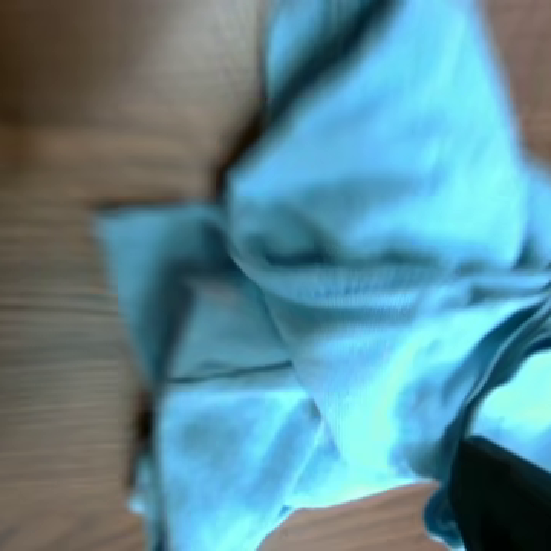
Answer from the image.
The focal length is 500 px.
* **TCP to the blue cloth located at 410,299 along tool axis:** 0.067 metres
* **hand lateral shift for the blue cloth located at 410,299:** right: 0.062 metres
